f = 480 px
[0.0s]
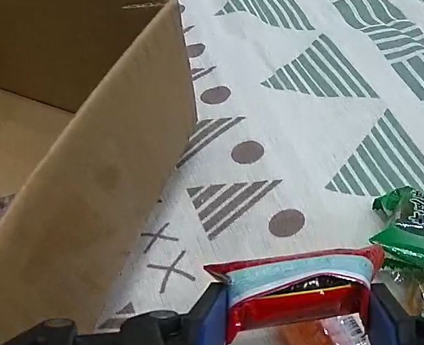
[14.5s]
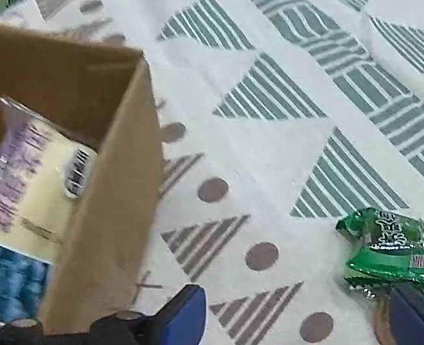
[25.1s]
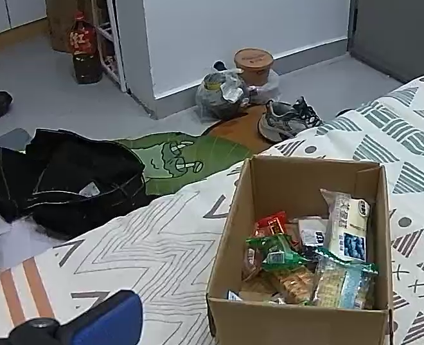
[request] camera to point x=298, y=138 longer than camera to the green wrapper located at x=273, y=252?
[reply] yes
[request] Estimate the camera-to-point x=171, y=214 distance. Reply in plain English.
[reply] Depth: 582 mm.
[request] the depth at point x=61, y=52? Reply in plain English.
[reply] Roughly 2149 mm.
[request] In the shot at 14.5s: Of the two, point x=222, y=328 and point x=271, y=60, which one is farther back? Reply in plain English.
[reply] My answer is point x=271, y=60.
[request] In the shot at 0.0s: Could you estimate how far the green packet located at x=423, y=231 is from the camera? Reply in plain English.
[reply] I'd estimate 205 mm.
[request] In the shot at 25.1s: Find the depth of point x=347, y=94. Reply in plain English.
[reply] Roughly 1716 mm from the viewpoint.
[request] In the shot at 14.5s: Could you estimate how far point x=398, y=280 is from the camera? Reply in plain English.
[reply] The depth is 219 mm.
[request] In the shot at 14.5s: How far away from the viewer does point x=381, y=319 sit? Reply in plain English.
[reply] Point x=381, y=319 sits about 222 mm away.
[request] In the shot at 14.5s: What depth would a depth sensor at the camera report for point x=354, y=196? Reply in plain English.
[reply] 279 mm from the camera.
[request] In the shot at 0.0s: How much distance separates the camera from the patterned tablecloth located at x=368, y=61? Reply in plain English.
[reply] It's 315 mm away.
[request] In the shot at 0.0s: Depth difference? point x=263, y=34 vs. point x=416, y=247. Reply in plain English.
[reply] That's about 128 mm.
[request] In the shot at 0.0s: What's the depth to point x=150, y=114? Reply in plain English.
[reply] Estimated at 189 mm.
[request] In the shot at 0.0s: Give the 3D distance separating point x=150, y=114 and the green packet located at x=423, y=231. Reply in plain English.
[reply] The distance is about 134 mm.
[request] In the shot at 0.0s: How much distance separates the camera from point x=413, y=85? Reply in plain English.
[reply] Maybe 304 mm.
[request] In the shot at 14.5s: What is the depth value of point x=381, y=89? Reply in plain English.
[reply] I'd estimate 334 mm.
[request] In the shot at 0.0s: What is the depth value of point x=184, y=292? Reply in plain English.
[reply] 212 mm.
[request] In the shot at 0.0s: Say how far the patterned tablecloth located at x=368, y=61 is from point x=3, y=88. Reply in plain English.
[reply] Straight line: 247 mm.
